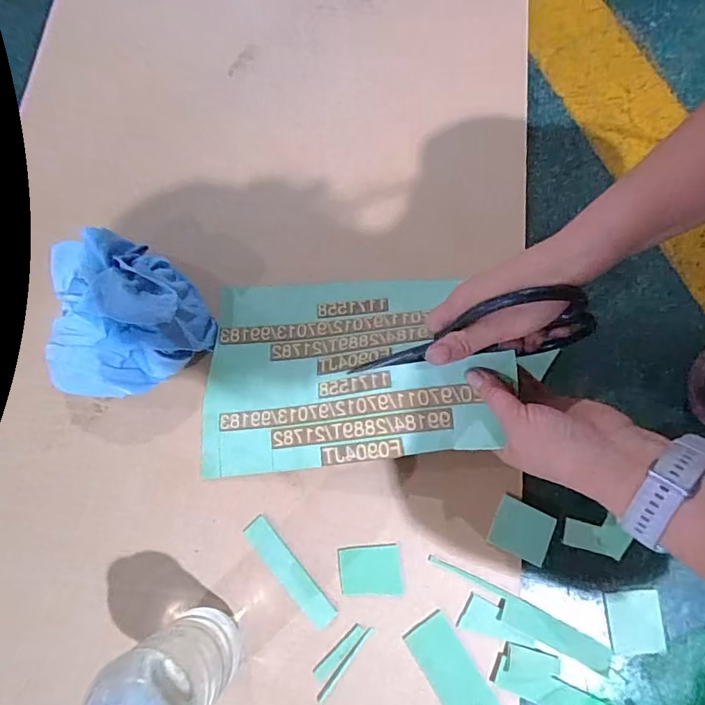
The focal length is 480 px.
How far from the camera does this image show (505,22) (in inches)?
21.38

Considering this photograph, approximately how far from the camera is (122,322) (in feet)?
1.265

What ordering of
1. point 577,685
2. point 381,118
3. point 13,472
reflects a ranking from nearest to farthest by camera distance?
1. point 577,685
2. point 13,472
3. point 381,118

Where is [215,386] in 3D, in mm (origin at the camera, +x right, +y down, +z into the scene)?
(-125, 31, 437)

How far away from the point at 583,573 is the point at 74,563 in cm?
42.6

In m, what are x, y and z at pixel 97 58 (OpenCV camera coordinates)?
(-0.275, -0.317, 0.518)

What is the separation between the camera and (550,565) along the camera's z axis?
40.0cm

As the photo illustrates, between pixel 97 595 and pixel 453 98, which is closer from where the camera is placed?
pixel 97 595

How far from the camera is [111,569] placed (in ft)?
1.323

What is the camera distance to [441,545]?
0.403m

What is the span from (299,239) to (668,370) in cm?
36.5

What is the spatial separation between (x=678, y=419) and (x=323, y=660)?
0.373 meters

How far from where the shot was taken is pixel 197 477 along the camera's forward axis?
1.382 feet

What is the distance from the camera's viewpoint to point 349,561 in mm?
400

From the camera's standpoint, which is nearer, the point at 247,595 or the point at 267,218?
the point at 247,595

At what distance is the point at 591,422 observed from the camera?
308mm

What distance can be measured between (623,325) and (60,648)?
1.839 ft

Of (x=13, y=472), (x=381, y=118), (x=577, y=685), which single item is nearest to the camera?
(x=577, y=685)

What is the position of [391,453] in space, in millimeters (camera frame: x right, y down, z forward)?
(32, 82, 392)

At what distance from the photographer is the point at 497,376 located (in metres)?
0.356

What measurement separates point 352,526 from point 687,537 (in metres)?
0.238

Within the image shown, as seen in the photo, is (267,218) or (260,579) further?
(267,218)

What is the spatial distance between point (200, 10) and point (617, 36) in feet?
1.542
